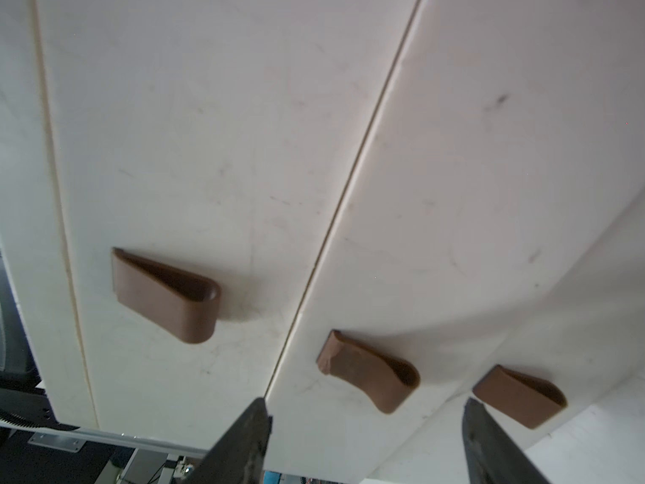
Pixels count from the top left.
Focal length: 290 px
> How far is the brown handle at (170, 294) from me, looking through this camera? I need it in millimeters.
91
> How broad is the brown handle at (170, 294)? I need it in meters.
0.020
